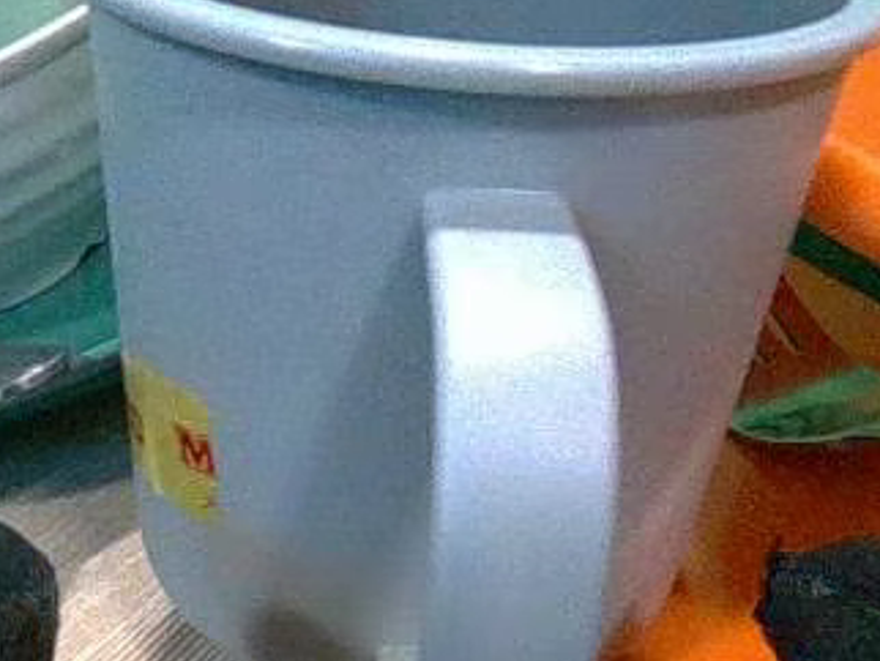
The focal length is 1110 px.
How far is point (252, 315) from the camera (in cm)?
10.9
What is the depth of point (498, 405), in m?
0.083
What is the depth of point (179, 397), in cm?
12.3
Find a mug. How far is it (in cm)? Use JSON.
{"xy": [463, 140], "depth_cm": 9.2}
